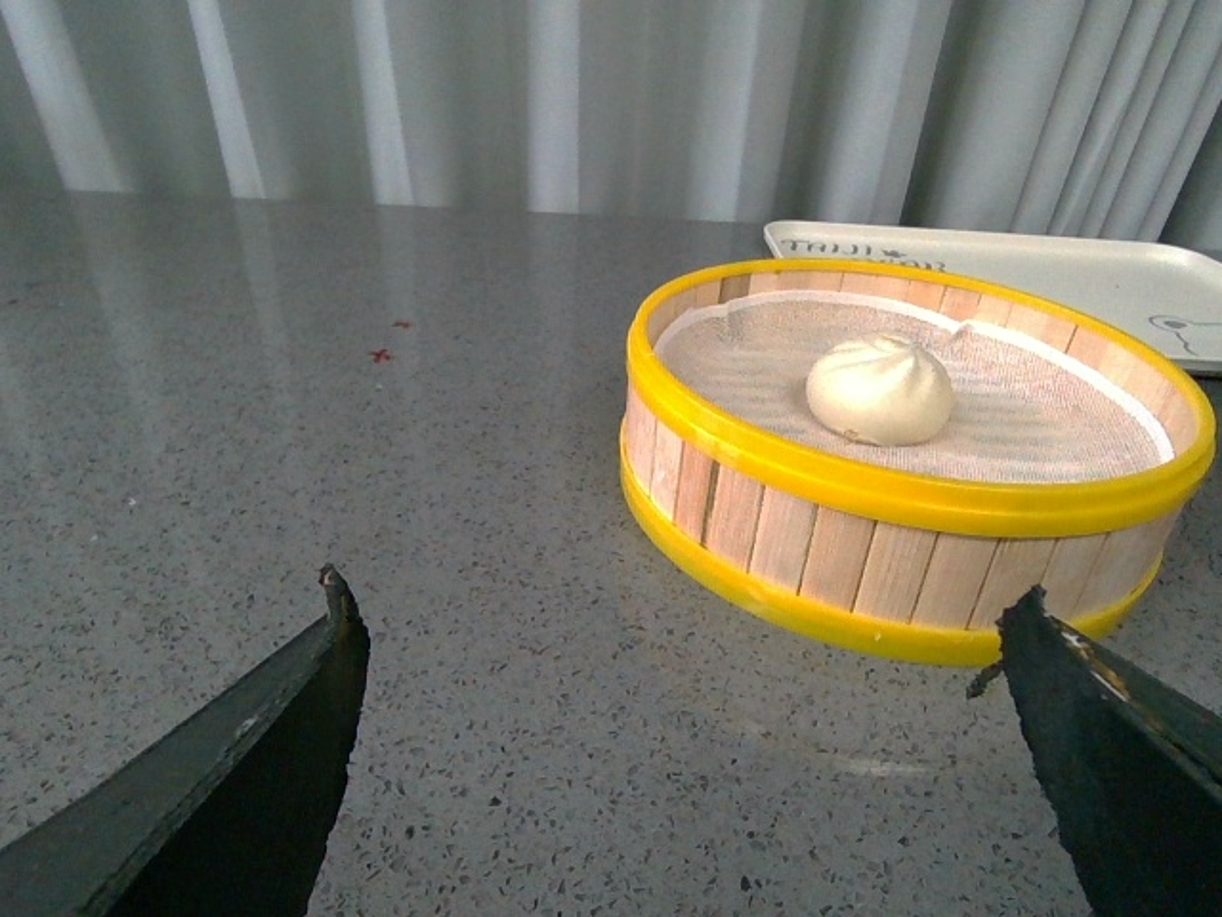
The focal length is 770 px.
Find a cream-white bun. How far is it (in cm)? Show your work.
Location: (881, 390)
Edges: (806, 396), (951, 384)
Size in the image = √((951 − 806)² + (396 − 384)²) = 145 px
True size ≈ 5.8 cm
Depth = focal length × true size ÷ size in the image = 770 × 5.8 ÷ 145 = 30.8 cm
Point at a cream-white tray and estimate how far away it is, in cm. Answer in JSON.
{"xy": [1156, 291], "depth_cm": 61.3}
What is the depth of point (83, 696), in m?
0.221
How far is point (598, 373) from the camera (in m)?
0.423
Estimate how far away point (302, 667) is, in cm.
8.2
